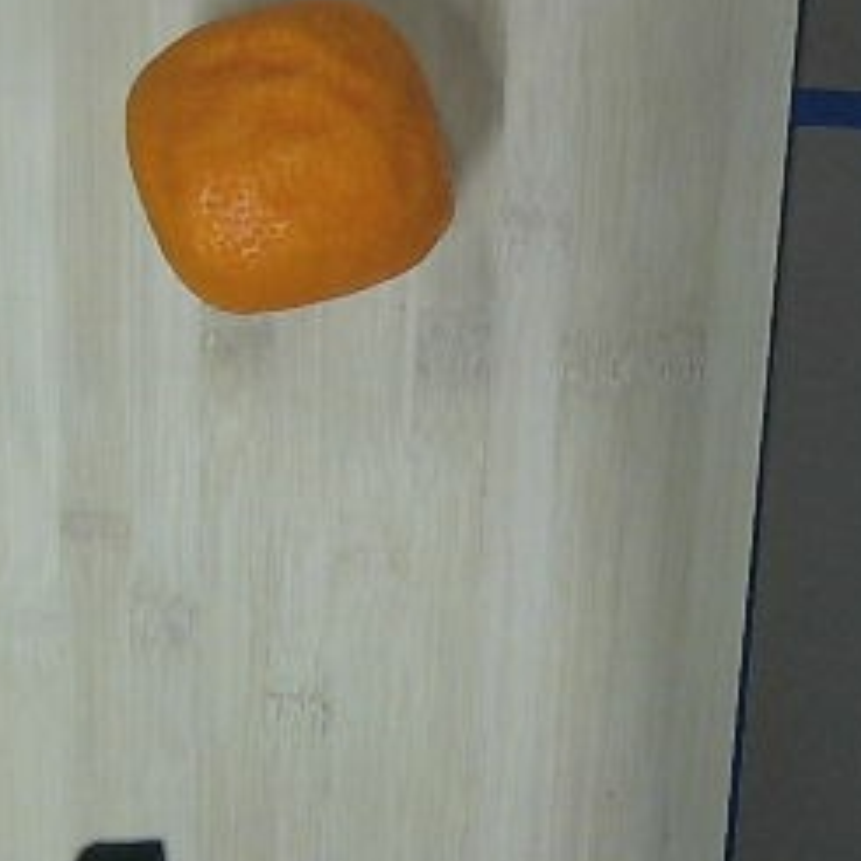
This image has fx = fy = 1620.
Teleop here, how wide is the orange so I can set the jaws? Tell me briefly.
6.9cm
